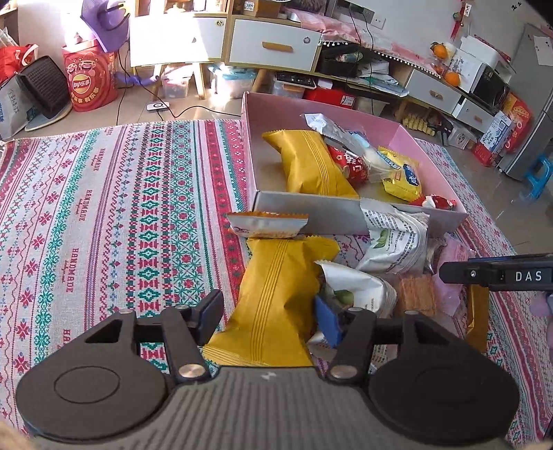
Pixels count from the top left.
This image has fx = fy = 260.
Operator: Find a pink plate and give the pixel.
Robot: not visible
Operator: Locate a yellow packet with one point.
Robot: x=277, y=294
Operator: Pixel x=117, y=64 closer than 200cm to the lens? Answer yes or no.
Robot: yes
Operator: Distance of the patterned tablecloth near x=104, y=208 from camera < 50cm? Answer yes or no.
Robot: yes
